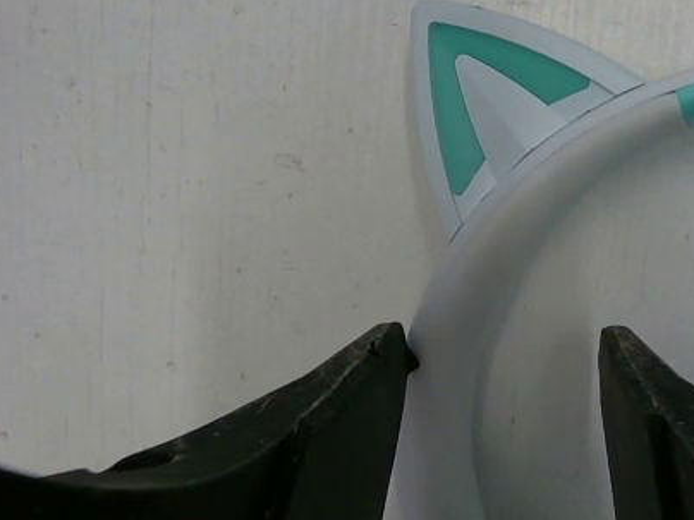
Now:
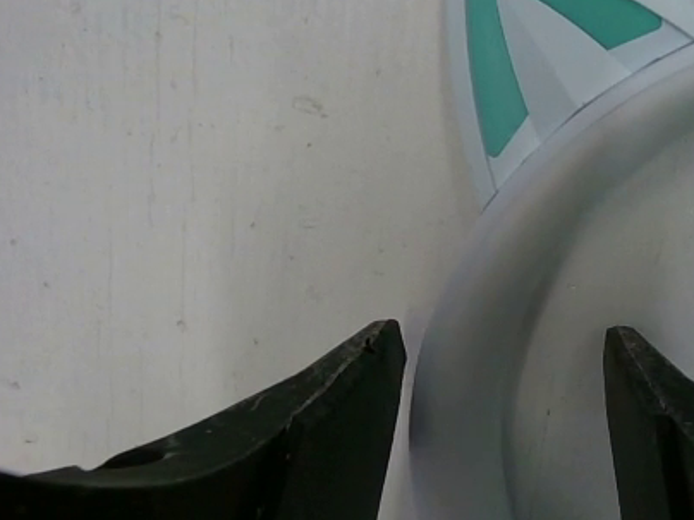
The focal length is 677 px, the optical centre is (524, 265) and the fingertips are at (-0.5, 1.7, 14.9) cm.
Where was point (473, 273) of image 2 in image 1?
[443, 297]
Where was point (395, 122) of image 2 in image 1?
[367, 173]
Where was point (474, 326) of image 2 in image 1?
[446, 344]
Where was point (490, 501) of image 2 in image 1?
[464, 505]
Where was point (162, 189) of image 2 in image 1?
[152, 241]
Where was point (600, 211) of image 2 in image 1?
[548, 240]
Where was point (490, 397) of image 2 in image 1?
[461, 408]
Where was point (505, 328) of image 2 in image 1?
[472, 345]
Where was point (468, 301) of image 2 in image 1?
[440, 322]
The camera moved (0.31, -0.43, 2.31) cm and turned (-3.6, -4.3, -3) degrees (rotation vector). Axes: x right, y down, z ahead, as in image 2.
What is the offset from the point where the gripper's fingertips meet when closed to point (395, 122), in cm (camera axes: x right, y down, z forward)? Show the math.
Match in image 1: (367, 173)
Lens distortion: small
Without the rotation = (367, 173) rotated by (3.6, 4.3, 3) degrees = (424, 124)
Disparity in x = 424 - 395 = 29 px
Pixels from centre = 424 - 524 = -100 px
Depth = (focal length * move right - pixels from centre * move ahead) / disparity = (677 * 0.31 - (-100) * 2.31) / 29 = (209.87 - (-231)) / 29 = 440.87 / 29 = 15.2 cm
Right of the camera = (x - centre x) * depth / focal length = (395 - 524) * 15.2 / 677 = -2.9 cm
Down from the camera = (y - centre y) * depth / focal length = (122 - 265) * 15.2 / 677 = -3.2 cm
From the fingertips = (right, down, depth) - fingertips = (-2.9, -3.2, 15.2) - (-0.5, 1.7, 14.9) = (-2.4, -4.9, 0.3) cm
Is that point where the fingertips would close? no
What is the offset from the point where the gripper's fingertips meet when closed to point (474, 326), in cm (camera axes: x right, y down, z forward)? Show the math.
Match in image 1: (446, 344)
Lens distortion: small
Without the rotation = (446, 344) rotated by (3.6, 4.3, 3) degrees = (495, 298)
Disparity in y = 298 - 326 = -28 px
Pixels from centre = 298 - 265 = 33 px
Depth = (focal length * move down - pixels from centre * move ahead) / disparity = (677 * (-0.43) - 33 * 2.31) / (-28) = (-291.11 - 76.23) / (-28) = -367.34 / (-28) = 13.1 cm
Right of the camera = (x - centre x) * depth / focal length = (474 - 524) * 13.1 / 677 = -1.0 cm
Down from the camera = (y - centre y) * depth / focal length = (326 - 265) * 13.1 / 677 = 1.2 cm
From the fingertips = (right, down, depth) - fingertips = (-1.0, 1.2, 13.1) - (-0.5, 1.7, 14.9) = (-0.5, -0.5, -1.8) cm
Is that point where the fingertips would close? maybe
